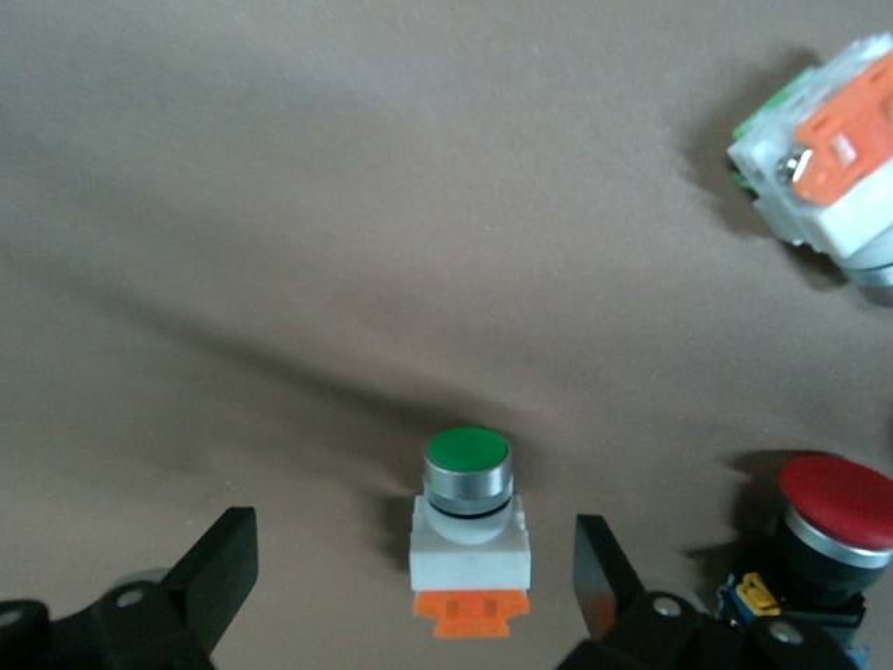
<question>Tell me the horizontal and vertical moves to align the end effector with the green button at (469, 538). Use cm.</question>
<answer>1.6 right, 0.6 up</answer>
